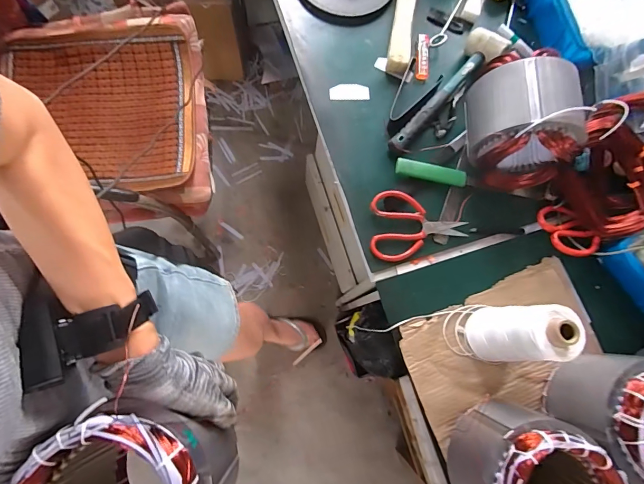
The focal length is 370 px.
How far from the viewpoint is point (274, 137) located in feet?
4.603

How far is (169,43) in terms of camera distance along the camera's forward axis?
834mm

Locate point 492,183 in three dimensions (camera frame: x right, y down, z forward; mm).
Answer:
(284, -98, 616)

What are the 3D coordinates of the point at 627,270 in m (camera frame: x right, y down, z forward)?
(0.473, 0.044, 0.574)

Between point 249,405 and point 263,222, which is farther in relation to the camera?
point 263,222

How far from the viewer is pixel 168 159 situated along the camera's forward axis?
0.802 m

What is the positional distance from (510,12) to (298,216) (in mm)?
838

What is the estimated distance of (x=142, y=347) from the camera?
301mm

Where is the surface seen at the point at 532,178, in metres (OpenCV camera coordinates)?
(0.338, -0.102, 0.594)

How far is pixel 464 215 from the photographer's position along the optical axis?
24.19 inches

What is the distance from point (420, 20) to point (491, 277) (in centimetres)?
48.8

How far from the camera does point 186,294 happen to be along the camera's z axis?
0.523m

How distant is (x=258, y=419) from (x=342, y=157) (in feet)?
3.148

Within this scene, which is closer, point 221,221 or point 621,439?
point 621,439

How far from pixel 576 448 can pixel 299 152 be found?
1195 mm

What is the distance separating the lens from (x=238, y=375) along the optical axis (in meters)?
1.098

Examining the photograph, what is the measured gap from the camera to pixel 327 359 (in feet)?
4.208

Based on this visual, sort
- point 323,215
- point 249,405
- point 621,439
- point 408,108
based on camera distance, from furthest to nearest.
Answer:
point 249,405 > point 323,215 > point 408,108 > point 621,439

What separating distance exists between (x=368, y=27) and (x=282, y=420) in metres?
1.139

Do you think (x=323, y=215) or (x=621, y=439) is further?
(x=323, y=215)

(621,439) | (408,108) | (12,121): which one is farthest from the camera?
(408,108)

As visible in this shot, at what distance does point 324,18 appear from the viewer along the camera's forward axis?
694 millimetres

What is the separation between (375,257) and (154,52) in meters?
0.691
